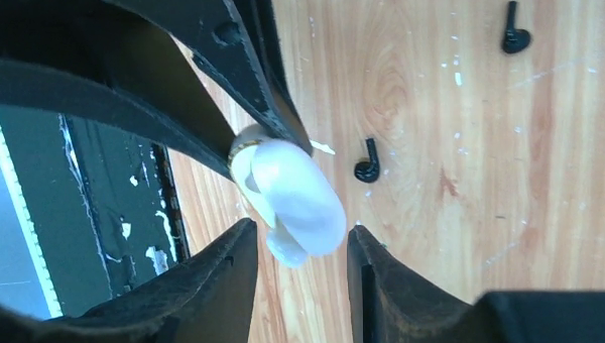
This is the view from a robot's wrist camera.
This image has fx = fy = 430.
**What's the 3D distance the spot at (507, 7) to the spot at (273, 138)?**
It's about 7.6 inches.

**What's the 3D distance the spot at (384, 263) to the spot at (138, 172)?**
It's about 10.9 inches.

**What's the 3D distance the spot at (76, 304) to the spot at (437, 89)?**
It's about 13.6 inches.

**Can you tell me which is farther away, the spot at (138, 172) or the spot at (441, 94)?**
Looks like the spot at (138, 172).

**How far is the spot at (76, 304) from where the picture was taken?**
Somewhere near 15.0 inches.

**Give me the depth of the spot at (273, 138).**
Somewhere near 6.5 inches.

